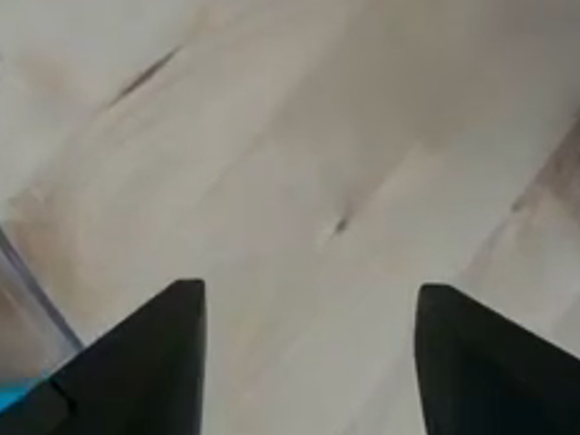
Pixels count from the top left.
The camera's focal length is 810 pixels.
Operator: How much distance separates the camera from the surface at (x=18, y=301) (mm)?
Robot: 255
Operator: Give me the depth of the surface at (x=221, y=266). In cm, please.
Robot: 28.1
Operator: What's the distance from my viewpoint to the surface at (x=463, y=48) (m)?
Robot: 0.317
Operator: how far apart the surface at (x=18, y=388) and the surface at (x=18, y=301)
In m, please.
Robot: 0.027
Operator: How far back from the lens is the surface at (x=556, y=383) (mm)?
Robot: 78
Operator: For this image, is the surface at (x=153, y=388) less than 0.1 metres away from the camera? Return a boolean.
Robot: true
